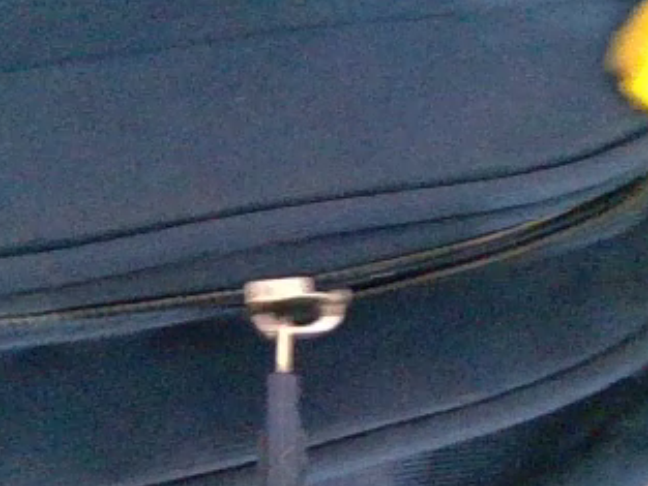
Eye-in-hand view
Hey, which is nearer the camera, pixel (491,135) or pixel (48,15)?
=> Pixel (48,15)
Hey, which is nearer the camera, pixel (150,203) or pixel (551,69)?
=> Pixel (150,203)
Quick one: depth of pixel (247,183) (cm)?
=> 11.6cm
